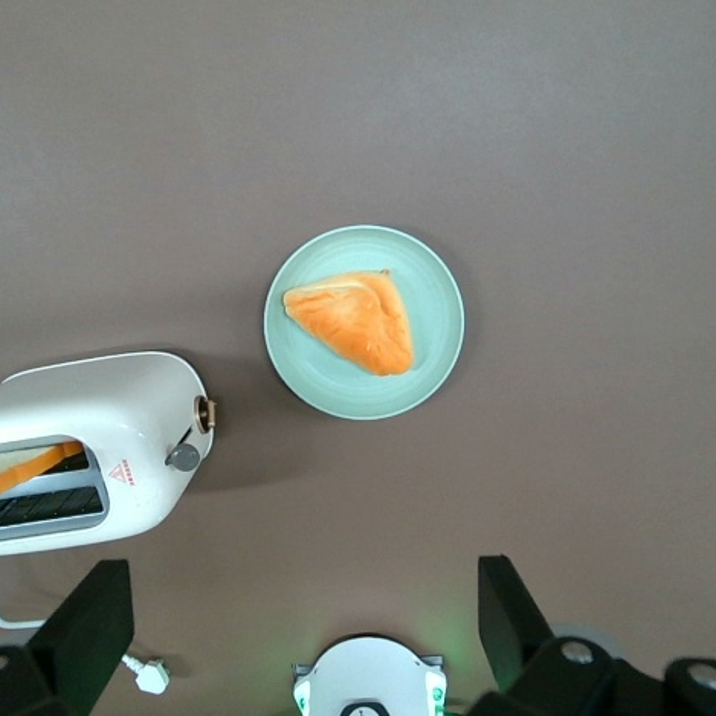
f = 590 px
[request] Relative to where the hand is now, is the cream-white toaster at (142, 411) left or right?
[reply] Left.
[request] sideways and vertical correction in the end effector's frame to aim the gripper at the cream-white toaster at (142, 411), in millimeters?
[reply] 164mm to the left, then 41mm down.
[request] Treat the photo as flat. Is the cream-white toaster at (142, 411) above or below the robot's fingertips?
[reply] Above.
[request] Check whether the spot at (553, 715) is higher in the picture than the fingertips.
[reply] No.
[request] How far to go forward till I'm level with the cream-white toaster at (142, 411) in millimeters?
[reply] 337mm.
